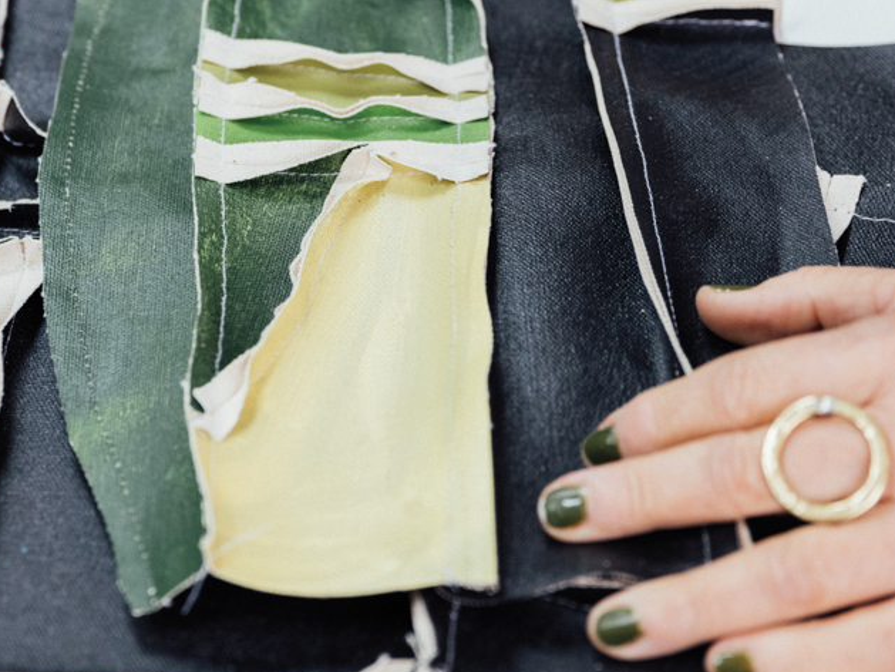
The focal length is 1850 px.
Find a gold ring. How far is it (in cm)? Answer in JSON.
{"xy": [837, 504], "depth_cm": 42.7}
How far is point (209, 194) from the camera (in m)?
0.486
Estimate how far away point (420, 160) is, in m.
0.492
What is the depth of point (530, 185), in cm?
49.2
